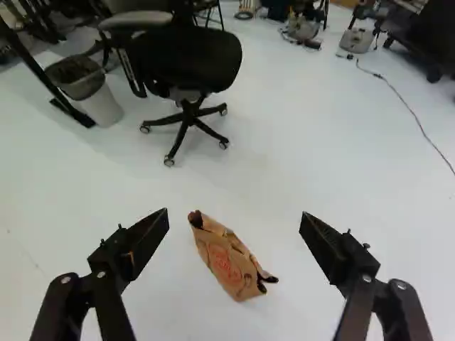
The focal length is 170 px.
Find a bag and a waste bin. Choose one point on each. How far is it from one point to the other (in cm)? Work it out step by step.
Bag: pixel (237, 270), depth: about 60.8 cm
Waste bin: pixel (92, 95), depth: about 106.4 cm
Gap in the image plane: about 125.7 cm
Depth gap = 106.4 - 60.8 = 45.6 cm
Straight-line distance = sqrt(gap in the image plane^2 + depth gap^2) = sqrt(125.7^2 + 45.6^2) = 133.7 cm
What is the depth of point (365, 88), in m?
1.61
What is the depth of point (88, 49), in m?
2.01
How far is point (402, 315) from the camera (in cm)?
8.4
